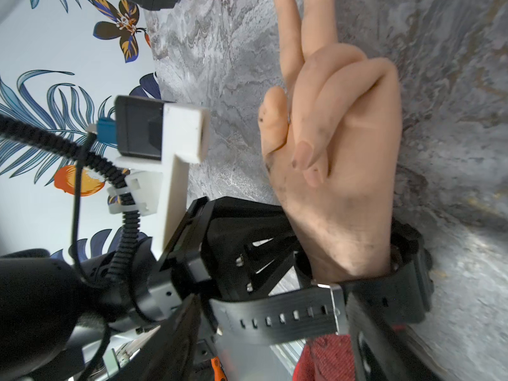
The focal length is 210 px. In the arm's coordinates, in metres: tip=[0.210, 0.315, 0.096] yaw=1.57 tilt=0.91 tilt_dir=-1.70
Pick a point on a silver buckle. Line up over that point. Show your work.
Silver buckle: at (333, 287)
Spot straight below the gripper: (289, 298)
Error right in the image ≈ 0.012 m
Error up in the image ≈ 0.006 m
Image right, in the arm's axes = (cos(yaw), sin(yaw)) = (cos(1.57), sin(1.57)) = (0.001, 1.000)
Image up, in the arm's axes = (-sin(yaw), cos(yaw)) = (-1.000, 0.001)
Move = error right × image right + error up × image up = 0.012 × (0.001, 1.000) + 0.006 × (-1.000, 0.001) = (-0.006, 0.012) m
Goal = tip + move = (0.210, 0.315) + (-0.006, 0.012) = (0.204, 0.327) m
Length of the move = √((-0.006)² + 0.012²) = 0.013 m
Already lined up (within 0.02 m)? 0.013 < 0.02, so yes
